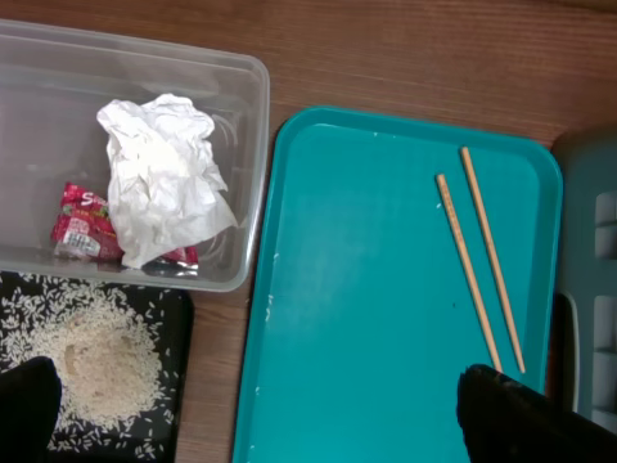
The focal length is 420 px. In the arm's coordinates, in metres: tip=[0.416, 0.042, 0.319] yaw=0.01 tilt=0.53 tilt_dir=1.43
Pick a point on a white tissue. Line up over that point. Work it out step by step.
White tissue: pixel (170, 211)
Spot straight below the gripper: (231, 288)
Gap right in the image: about -0.056 m
Gap up in the image: about 0.072 m
Image right, in the arm's axes = (cos(yaw), sin(yaw)) = (cos(0.01), sin(0.01)) = (1.000, 0.010)
Image up, in the arm's axes = (-sin(yaw), cos(yaw)) = (-0.010, 1.000)
Move = gap right * image right + gap up * image up = -0.056 * (1.000, 0.010) + 0.072 * (-0.010, 1.000) = (-0.057, 0.071) m
Goal = tip + move = (0.416, 0.042) + (-0.057, 0.071) = (0.359, 0.113) m
Distance to move = sqrt((-0.057)^2 + 0.071^2) = 0.091 m
Lined up already (within 0.02 m)? 0.091 >= 0.02, so no
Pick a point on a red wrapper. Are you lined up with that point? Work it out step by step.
Red wrapper: pixel (84, 237)
Spot straight below the gripper: (231, 288)
Gap right in the image: about -0.134 m
Gap up in the image: about 0.047 m
Image right, in the arm's axes = (cos(yaw), sin(yaw)) = (cos(0.01), sin(0.01)) = (1.000, 0.010)
Image up, in the arm's axes = (-sin(yaw), cos(yaw)) = (-0.010, 1.000)
Move = gap right * image right + gap up * image up = -0.134 * (1.000, 0.010) + 0.047 * (-0.010, 1.000) = (-0.134, 0.046) m
Goal = tip + move = (0.416, 0.042) + (-0.134, 0.046) = (0.282, 0.088) m
Distance to move = sqrt((-0.134)^2 + 0.046^2) = 0.142 m
Lined up (within 0.02 m)? 0.142 >= 0.02, so no
